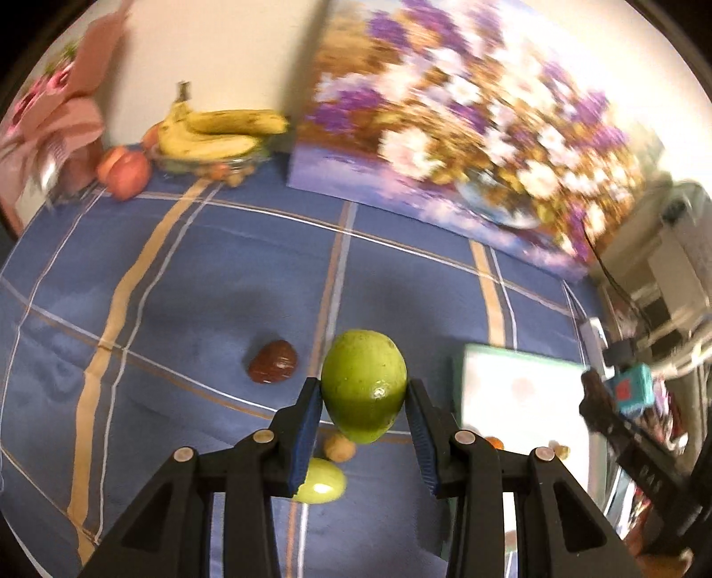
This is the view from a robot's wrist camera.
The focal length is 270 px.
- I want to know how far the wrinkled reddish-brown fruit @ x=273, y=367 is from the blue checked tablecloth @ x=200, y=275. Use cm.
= 13.3
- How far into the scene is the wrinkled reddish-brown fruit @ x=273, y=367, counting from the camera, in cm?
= 21.2
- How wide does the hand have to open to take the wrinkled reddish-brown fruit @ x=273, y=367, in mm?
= 33
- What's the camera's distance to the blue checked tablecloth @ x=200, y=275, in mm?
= 251
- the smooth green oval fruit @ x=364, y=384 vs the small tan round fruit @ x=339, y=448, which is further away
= small tan round fruit
